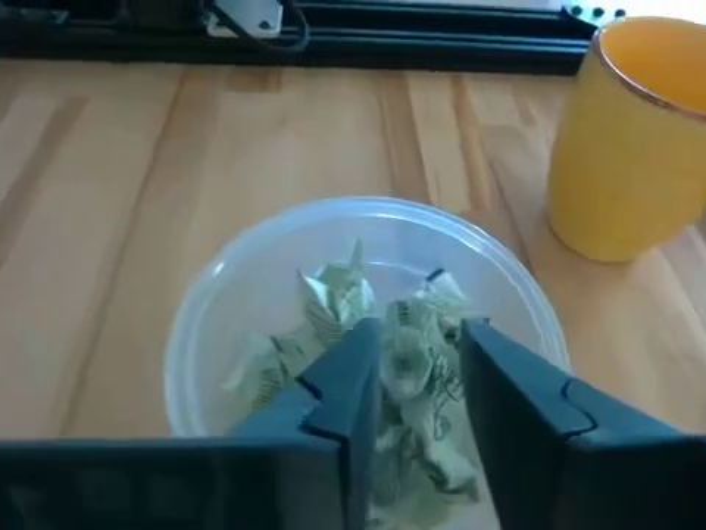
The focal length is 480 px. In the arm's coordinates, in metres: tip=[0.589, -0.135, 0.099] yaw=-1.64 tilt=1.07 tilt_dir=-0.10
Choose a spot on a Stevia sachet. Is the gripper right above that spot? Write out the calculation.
Stevia sachet: pixel (403, 361)
Going straight down, the gripper lands at: (421, 389)
Error right in the image ≈ -0.005 m
Error up in the image ≈ 0.010 m
Image right, in the arm's axes = (cos(yaw), sin(yaw)) = (cos(-1.64), sin(-1.64)) = (-0.069, -0.998)
Image up, in the arm's axes = (-sin(yaw), cos(yaw)) = (0.998, -0.069)
Move = error right * image right + error up * image up = -0.005 * (-0.069, -0.998) + 0.010 * (0.998, -0.069) = (0.010, 0.004) m
Goal = tip + move = (0.589, -0.135) + (0.010, 0.004) = (0.599, -0.131) m
Distance to move = sqrt(0.010^2 + 0.004^2) = 0.011 m
Lined up (within 0.02 m)? 0.011 < 0.02, so yes
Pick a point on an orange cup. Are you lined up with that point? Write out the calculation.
Orange cup: pixel (661, 140)
Going straight down, the gripper lands at: (421, 389)
Error right in the image ≈ 0.100 m
Error up in the image ≈ 0.104 m
Image right, in the arm's axes = (cos(yaw), sin(yaw)) = (cos(-1.64), sin(-1.64)) = (-0.069, -0.998)
Image up, in the arm's axes = (-sin(yaw), cos(yaw)) = (0.998, -0.069)
Move = error right * image right + error up * image up = 0.100 * (-0.069, -0.998) + 0.104 * (0.998, -0.069) = (0.097, -0.107) m
Goal = tip + move = (0.589, -0.135) + (0.097, -0.107) = (0.686, -0.242) m
Distance to move = sqrt(0.097^2 + (-0.107)^2) = 0.144 m
Lined up (within 0.02 m)? 0.144 >= 0.02, so no
